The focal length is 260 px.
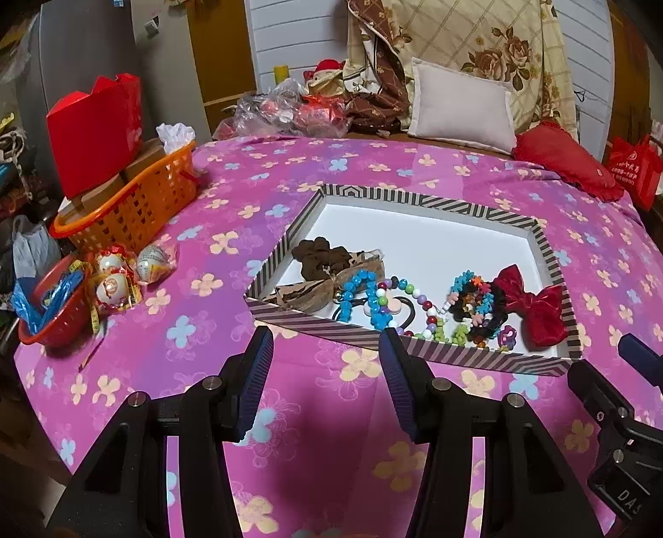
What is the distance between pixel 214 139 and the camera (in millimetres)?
844

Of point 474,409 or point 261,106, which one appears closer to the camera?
point 474,409

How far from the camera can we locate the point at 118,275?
10.52 inches

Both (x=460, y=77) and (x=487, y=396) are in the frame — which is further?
(x=460, y=77)

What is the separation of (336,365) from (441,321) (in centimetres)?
10.4

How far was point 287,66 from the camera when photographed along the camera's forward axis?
0.891 metres

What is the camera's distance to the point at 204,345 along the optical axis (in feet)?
0.771

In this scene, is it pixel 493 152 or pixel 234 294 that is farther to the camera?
pixel 493 152

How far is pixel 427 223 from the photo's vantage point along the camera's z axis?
34.8 centimetres

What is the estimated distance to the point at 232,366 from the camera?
3.41 inches

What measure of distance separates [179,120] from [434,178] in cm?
144.6

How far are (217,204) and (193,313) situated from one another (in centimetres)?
25.4

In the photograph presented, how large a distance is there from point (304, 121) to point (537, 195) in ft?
2.346

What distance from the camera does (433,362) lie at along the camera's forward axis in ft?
0.680

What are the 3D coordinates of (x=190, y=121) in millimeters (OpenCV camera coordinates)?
(-781, -830, 1151)

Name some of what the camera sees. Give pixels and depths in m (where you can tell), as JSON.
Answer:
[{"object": "orange basket", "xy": [131, 207], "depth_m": 0.319}, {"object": "red bowl", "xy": [54, 310]}, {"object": "blue bead bracelet", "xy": [365, 292]}, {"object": "red velvet bow", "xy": [534, 306], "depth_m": 0.208}, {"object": "brown scrunchie", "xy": [321, 257], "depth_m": 0.282}, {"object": "multicoloured bead string", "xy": [418, 308]}]

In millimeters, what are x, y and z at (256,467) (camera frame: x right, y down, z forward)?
(-55, 150, 152)

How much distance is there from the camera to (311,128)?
762 mm
